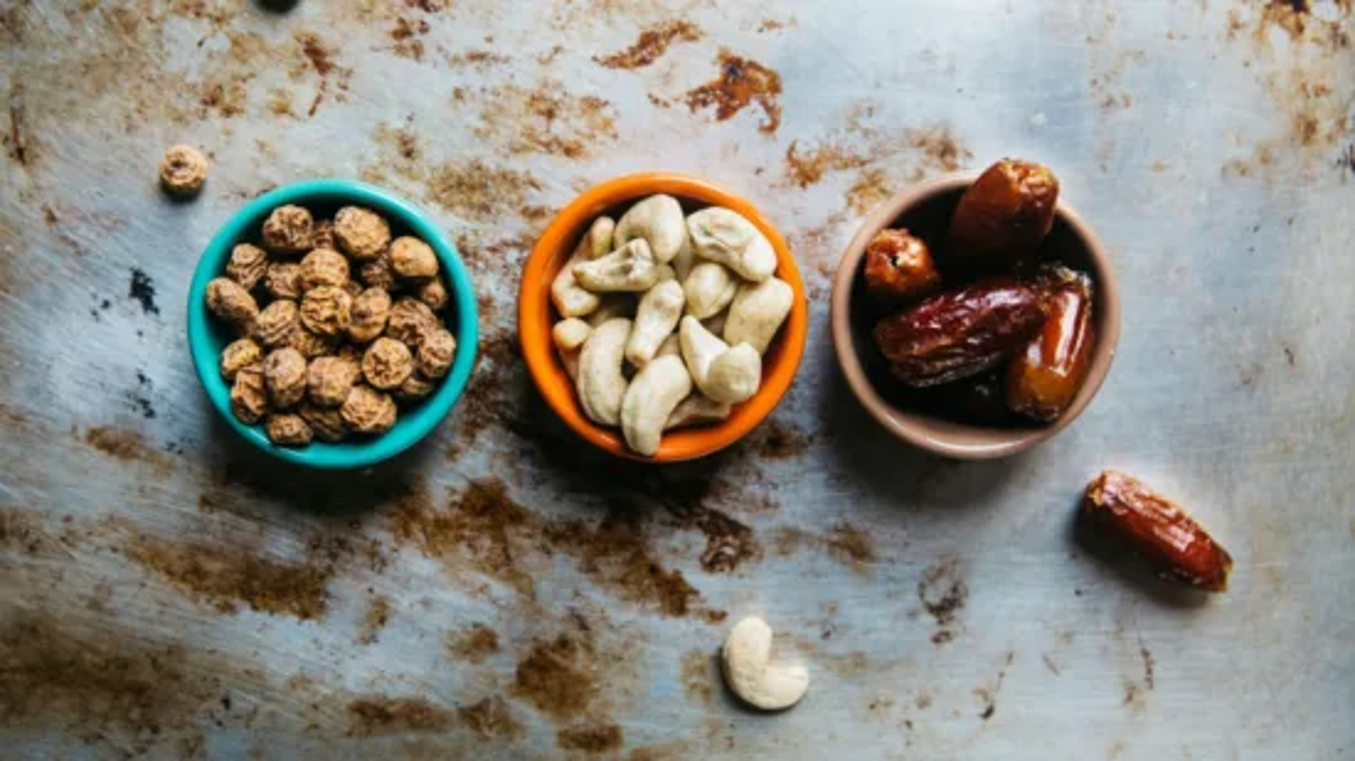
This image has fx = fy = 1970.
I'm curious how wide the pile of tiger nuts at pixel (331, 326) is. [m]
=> About 0.066 m
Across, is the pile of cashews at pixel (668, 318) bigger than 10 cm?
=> No
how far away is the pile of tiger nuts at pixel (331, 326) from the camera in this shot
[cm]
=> About 50.8 cm
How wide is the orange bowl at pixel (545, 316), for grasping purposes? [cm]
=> About 7.5 cm
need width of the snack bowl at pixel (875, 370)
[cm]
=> About 7.4 cm
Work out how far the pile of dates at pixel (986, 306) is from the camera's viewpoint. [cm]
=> About 49.2 cm
